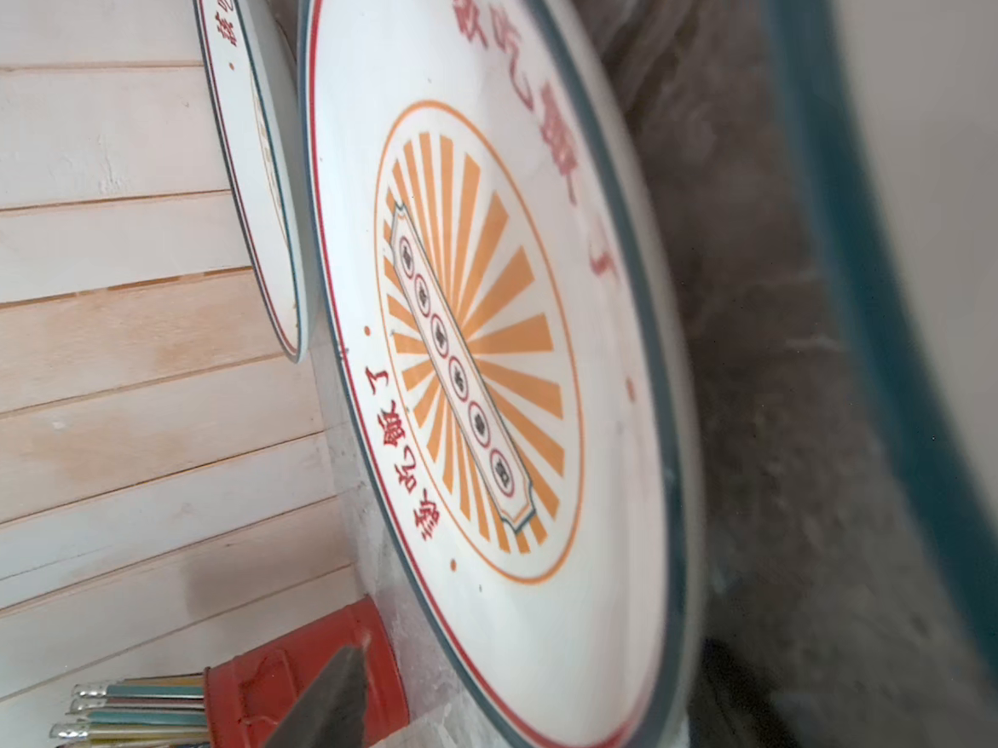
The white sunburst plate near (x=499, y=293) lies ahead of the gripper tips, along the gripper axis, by 0.047 m.
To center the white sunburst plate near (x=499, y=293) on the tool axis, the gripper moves 0.004 m to the left and 0.045 m up.
